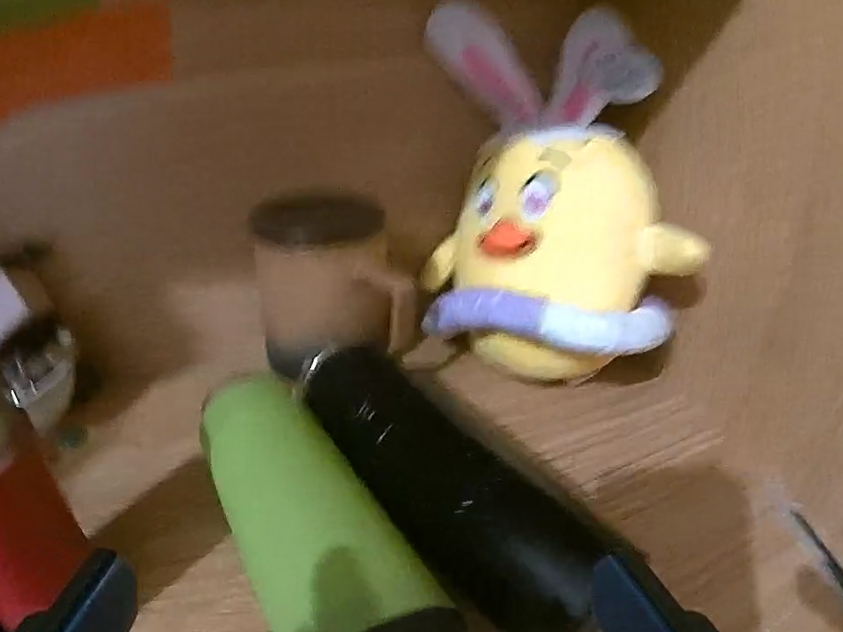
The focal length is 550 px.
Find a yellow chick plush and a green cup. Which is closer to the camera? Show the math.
Yellow chick plush: pixel (550, 255), depth ≈ 30.8 cm
Green cup: pixel (363, 624), depth ≈ 16.2 cm
Compare the depths: 16.2 < 30.8
Closer: green cup
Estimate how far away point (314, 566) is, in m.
0.19
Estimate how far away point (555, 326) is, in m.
0.29
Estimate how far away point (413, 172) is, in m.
0.40
